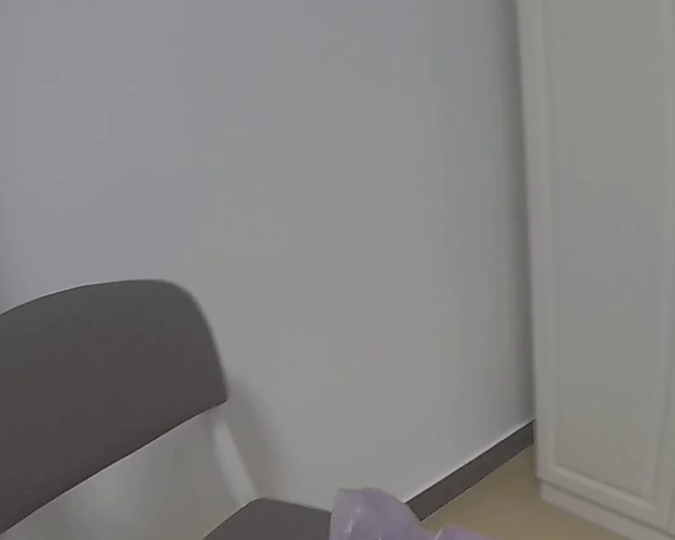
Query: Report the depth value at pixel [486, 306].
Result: Close to 117.0 cm.
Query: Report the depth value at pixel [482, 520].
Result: Close to 100.9 cm.
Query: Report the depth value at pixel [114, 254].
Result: Close to 75.0 cm.
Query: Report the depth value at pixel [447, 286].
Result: Close to 110.0 cm.
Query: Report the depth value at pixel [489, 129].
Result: Close to 114.4 cm.
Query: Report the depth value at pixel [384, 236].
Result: Close to 100.5 cm.
